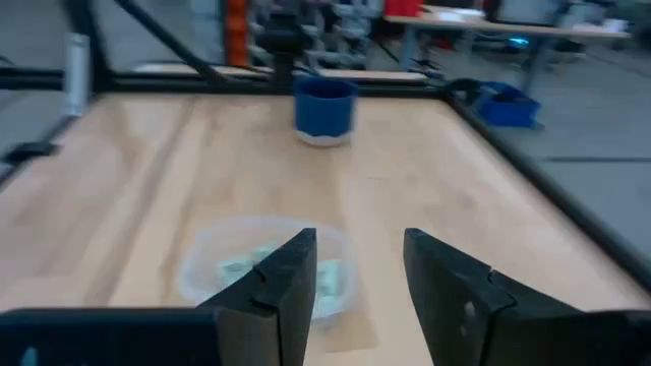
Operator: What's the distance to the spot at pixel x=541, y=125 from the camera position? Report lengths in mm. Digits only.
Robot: 2735
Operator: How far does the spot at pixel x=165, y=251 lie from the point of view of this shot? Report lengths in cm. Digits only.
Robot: 33.9
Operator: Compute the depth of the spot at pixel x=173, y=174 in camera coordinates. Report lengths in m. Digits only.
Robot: 0.448
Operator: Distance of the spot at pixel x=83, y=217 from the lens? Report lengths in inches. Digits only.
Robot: 14.6
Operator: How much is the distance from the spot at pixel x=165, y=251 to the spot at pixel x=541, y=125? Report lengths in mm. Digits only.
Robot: 3159
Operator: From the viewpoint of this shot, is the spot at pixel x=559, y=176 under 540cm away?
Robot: Yes
